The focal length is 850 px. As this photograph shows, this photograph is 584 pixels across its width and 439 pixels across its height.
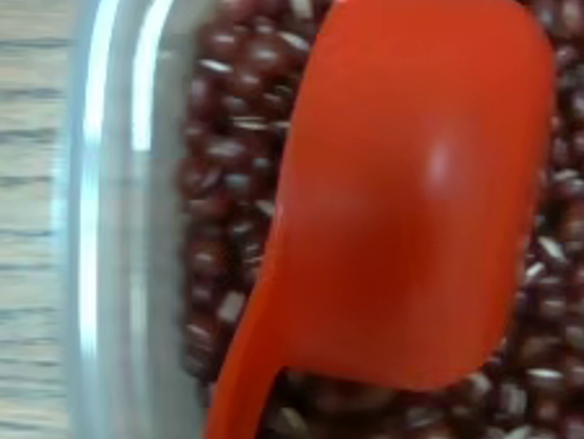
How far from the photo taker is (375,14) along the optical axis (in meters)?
0.130

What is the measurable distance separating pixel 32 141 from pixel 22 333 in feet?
0.131

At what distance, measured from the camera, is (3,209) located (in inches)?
6.73

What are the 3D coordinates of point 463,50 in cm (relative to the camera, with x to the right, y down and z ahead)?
(2.5, -2.5, 12.7)

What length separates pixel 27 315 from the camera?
17.2cm

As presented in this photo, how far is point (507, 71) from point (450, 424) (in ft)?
0.195

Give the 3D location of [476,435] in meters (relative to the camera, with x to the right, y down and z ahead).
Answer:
(0.031, 0.037, 0.145)

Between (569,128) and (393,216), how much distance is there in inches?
1.82

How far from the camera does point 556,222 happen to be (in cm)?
14.7

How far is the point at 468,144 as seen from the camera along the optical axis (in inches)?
4.84

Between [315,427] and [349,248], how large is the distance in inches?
1.54

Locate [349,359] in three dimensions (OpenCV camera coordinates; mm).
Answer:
(8, 20, 123)

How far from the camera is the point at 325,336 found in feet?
0.400

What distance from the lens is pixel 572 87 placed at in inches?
5.85

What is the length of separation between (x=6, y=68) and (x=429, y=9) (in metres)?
0.089

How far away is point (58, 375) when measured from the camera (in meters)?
0.172

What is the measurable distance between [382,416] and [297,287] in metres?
0.035

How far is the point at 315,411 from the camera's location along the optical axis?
0.143m
